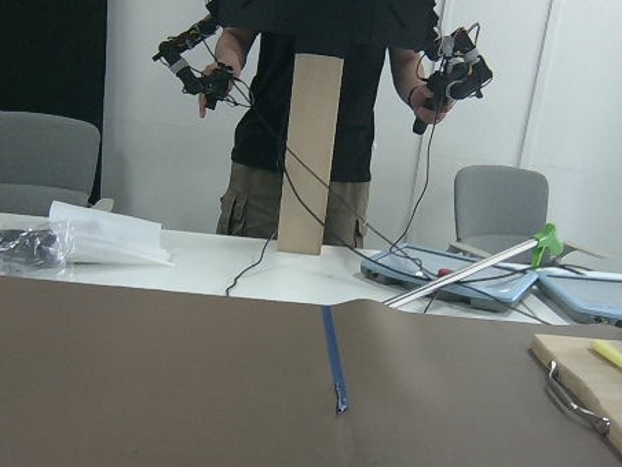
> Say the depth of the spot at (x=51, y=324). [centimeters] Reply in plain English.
The spot at (x=51, y=324) sits 60.2 cm from the camera.
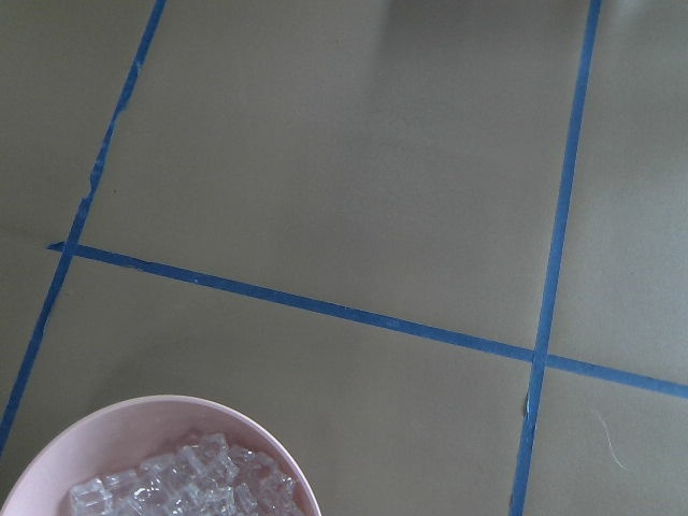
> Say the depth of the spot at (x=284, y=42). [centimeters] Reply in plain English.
The spot at (x=284, y=42) sits 46.1 cm from the camera.
